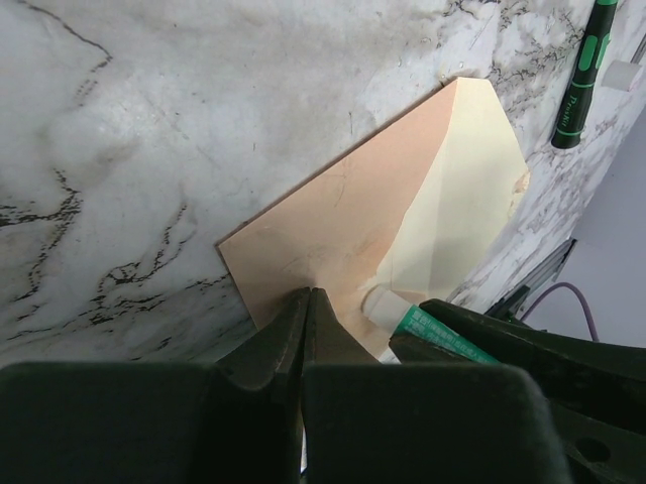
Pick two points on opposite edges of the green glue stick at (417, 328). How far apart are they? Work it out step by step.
Real size ≈ 5.2 cm
Opposite edges: (366, 298), (470, 359)
Size in the image = sqrt((470 - 366)^2 + (359 - 298)^2) = 121 px
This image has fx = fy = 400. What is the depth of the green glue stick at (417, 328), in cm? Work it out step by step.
Distance from the camera = focal length * real size / size in the image = 400 * 5.2 / 121 = 17.2 cm
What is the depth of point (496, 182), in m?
0.216
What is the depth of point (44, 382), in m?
0.032
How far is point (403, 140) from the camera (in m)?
0.146
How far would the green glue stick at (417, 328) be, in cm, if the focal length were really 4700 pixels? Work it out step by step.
Distance from the camera = focal length * real size / size in the image = 4700 * 5.2 / 121 = 202.0 cm
